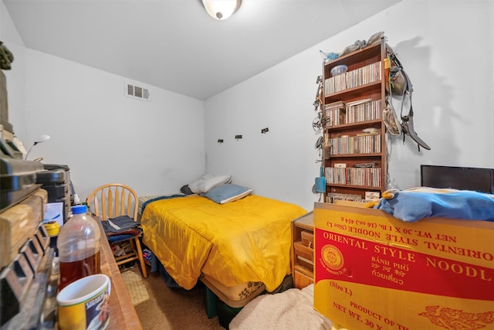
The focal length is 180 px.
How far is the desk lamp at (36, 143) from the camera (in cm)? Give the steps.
Endpoints: (23, 159), (49, 135)
Physical size ≈ 27.0 cm
Size in pixels = √((49 − 23)² + (159 − 135)²) = 35 px
Distance from the camera = focal length × physical size ÷ size in pixels = 180 × 27.0 ÷ 35 = 138.9 cm
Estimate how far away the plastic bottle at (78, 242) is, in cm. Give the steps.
Endpoints: (78, 204), (78, 279)
Physical size ≈ 25.8 cm
Size in pixels = 279 − 204 = 75 px
Distance from the camera = focal length × physical size ÷ size in pixels = 180 × 25.8 ÷ 75 = 61.9 cm
